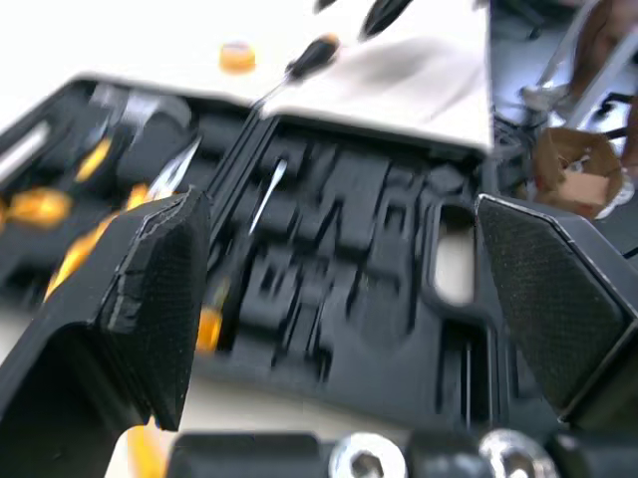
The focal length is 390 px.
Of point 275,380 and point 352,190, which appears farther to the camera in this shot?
point 352,190

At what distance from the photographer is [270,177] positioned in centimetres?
28.9

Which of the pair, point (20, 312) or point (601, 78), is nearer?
point (20, 312)

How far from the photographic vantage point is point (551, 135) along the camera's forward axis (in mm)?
1091

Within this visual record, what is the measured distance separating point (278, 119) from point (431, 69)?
21.5 centimetres

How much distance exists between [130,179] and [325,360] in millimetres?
179

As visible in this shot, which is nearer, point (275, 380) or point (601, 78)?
point (275, 380)

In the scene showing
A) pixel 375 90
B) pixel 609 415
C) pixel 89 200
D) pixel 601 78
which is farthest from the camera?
pixel 601 78

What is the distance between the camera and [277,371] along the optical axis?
21.4cm

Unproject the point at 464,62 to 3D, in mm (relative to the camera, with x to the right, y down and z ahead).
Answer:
(166, -203, 445)

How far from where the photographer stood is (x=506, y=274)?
0.283ft

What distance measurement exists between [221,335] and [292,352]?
41mm

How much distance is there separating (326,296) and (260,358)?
0.170ft

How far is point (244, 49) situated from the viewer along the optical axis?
0.431 metres

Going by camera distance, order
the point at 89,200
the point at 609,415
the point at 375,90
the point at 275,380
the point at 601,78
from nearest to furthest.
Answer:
the point at 609,415
the point at 275,380
the point at 89,200
the point at 375,90
the point at 601,78

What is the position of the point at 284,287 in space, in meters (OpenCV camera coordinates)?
(-0.021, 0.029, 0.238)

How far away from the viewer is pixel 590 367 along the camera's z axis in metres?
0.062

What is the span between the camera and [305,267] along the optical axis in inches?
10.03

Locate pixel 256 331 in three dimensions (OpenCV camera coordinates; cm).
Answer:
(-3.5, 5.2, 22.2)

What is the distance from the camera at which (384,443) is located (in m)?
0.057

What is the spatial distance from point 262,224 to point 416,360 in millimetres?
130

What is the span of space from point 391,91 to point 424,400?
1.042ft

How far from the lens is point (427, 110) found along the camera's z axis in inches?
15.59
